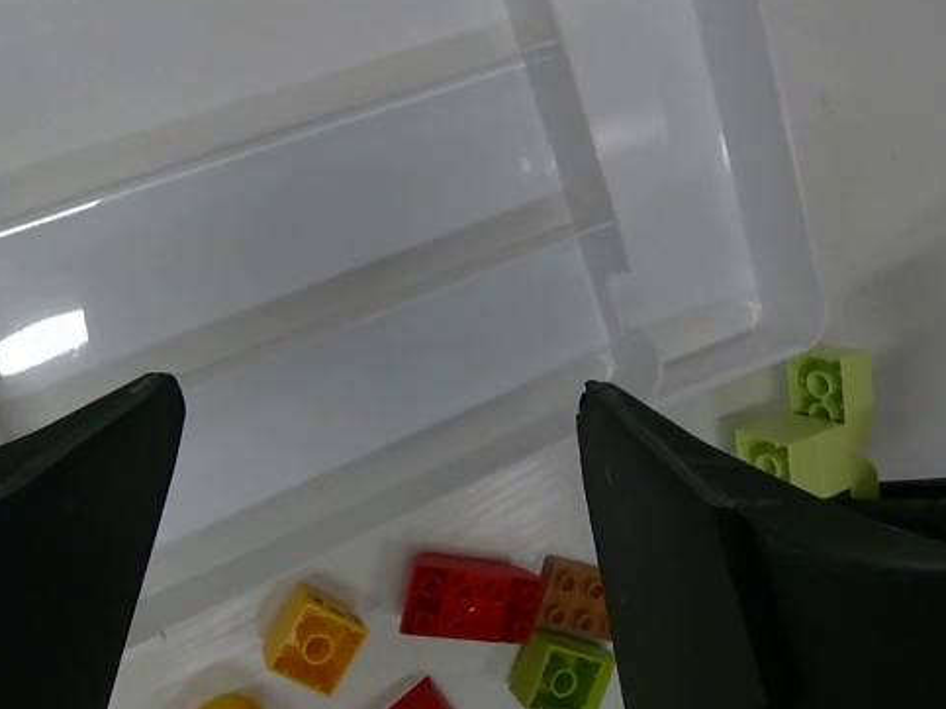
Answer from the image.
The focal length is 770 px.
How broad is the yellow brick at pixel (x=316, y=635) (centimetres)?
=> roughly 3.6 centimeters
